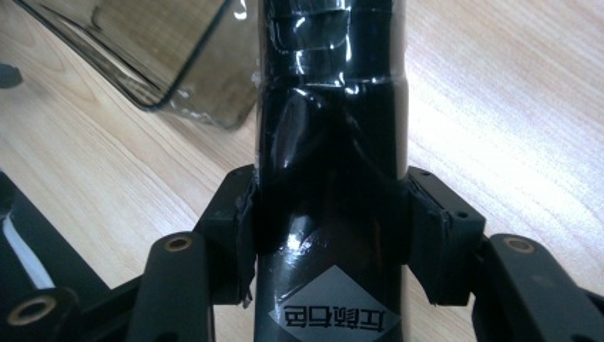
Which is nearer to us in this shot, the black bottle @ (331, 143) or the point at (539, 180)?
The black bottle @ (331, 143).
